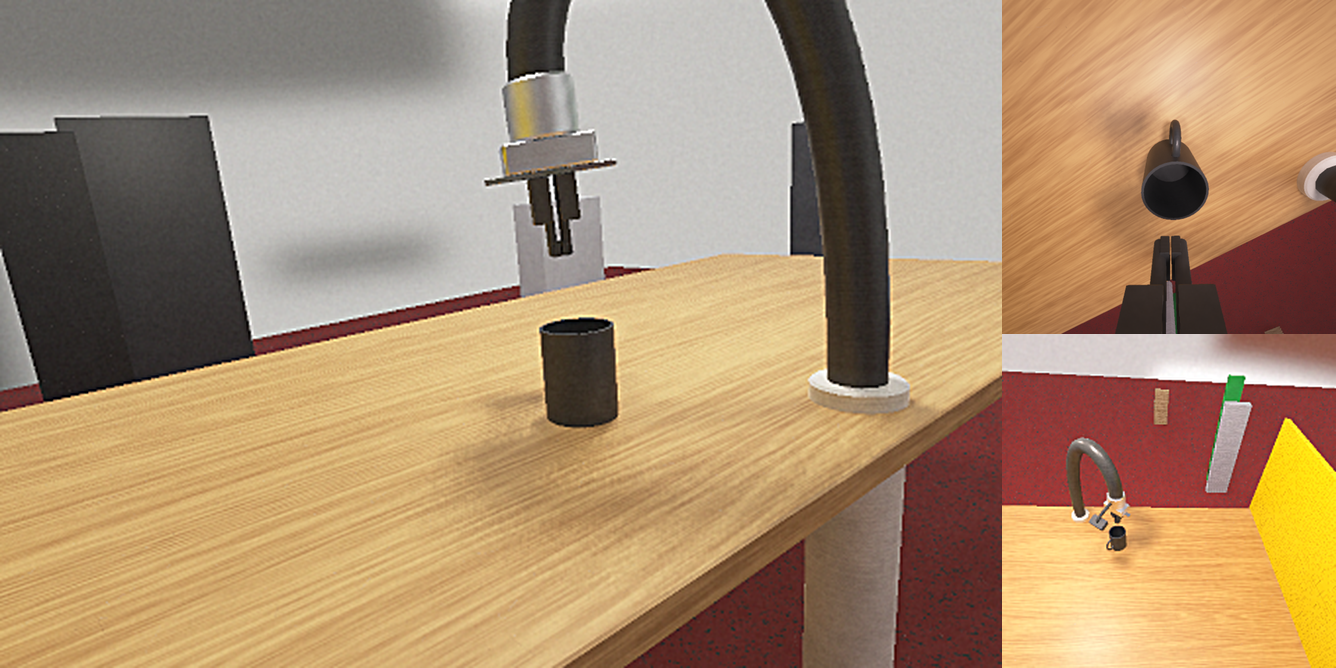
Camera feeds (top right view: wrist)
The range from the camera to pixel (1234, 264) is 142.8 cm.
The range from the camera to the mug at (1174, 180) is 29.3 cm.
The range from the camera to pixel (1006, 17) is 19.8 cm.
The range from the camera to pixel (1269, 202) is 32.9 cm.
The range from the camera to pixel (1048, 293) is 39.4 cm.
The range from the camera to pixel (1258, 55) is 22.9 cm.
